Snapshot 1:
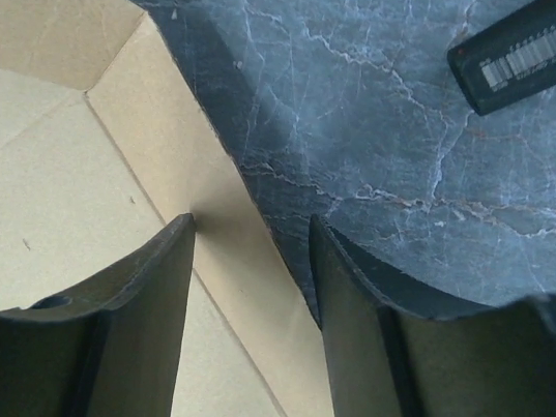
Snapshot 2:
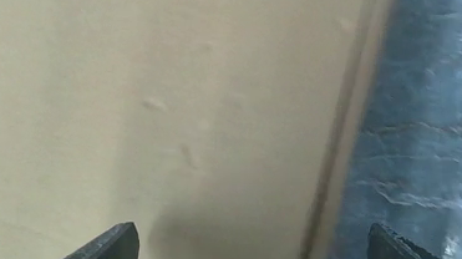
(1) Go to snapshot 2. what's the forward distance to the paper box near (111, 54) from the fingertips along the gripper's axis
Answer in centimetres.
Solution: 6.3 centimetres.
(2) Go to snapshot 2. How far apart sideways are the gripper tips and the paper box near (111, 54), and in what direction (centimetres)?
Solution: 5.0 centimetres to the left.
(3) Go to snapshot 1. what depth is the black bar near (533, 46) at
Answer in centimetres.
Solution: 11.6 centimetres.
